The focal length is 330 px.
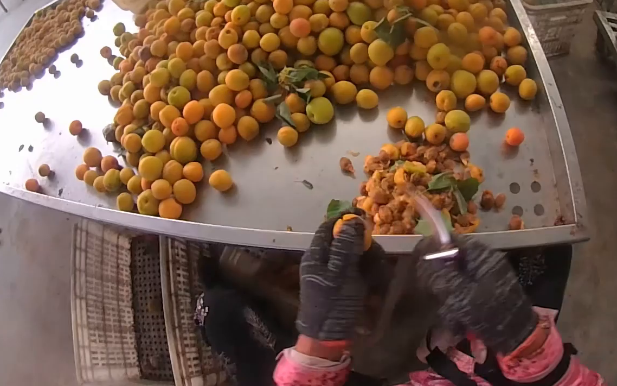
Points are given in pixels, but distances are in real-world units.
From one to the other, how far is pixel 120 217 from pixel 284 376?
41.5 centimetres

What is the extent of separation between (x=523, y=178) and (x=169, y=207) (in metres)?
0.60

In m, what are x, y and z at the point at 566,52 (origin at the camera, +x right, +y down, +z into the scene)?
(0.934, -0.456, 0.849)

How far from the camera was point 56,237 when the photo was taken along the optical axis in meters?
1.12

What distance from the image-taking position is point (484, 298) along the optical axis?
0.24 m

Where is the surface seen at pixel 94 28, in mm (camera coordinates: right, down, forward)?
(-799, -557, 923)

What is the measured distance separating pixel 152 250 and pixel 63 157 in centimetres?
40.9

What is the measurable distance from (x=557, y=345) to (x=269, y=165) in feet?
1.75

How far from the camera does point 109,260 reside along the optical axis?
873 millimetres

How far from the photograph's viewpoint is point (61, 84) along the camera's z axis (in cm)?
86.6

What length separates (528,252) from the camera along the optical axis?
0.41 metres

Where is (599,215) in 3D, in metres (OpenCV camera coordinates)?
(0.785, 0.106, 0.652)

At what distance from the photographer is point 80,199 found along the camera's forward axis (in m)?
0.64

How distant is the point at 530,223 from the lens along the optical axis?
436mm

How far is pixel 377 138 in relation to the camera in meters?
0.58

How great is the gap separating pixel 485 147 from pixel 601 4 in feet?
3.90

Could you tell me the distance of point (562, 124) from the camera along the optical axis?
0.42 metres

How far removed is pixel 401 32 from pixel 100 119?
75.4 centimetres
